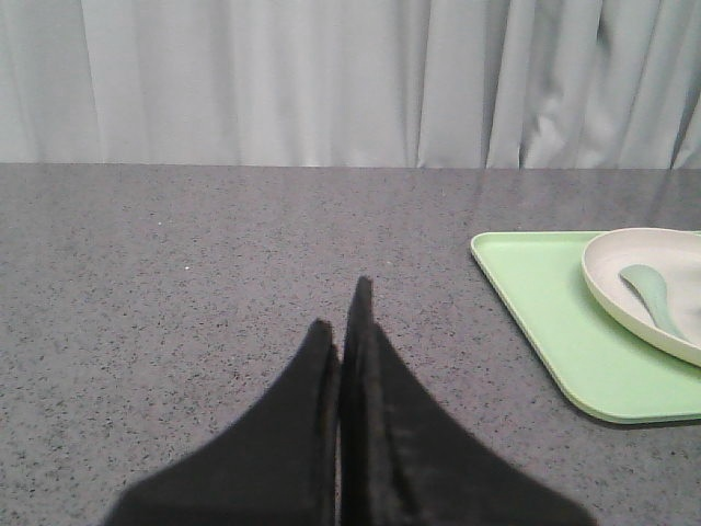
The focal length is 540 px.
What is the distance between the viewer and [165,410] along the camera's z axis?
14.24 inches

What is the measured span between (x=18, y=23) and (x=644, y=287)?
2.480ft

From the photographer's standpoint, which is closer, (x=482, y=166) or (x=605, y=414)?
(x=605, y=414)

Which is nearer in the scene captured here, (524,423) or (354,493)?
(354,493)

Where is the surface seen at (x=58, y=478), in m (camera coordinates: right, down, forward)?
(-0.169, 0.138, 0.313)

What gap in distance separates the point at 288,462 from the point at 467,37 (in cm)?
73.9

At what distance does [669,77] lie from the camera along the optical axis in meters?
0.804

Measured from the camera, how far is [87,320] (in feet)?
1.448

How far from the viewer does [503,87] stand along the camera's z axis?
767 millimetres

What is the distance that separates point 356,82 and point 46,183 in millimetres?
419

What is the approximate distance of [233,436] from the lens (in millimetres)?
72

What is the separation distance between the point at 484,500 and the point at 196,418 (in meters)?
0.332

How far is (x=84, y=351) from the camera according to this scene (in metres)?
0.410

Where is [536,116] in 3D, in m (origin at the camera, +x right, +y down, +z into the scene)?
(0.278, -0.184, 0.813)

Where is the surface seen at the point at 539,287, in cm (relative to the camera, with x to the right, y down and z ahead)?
(18.1, 4.7, 51.9)

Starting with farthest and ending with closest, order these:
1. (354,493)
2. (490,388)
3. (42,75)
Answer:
(42,75) → (490,388) → (354,493)

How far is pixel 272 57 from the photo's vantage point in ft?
2.331

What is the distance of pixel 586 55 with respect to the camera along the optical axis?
76.1 centimetres

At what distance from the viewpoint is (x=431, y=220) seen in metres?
0.648

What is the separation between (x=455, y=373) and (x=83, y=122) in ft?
1.941

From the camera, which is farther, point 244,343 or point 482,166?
point 482,166

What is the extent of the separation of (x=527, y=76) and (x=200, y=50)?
45.2cm

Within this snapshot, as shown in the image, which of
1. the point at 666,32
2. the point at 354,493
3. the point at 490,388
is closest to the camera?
the point at 354,493
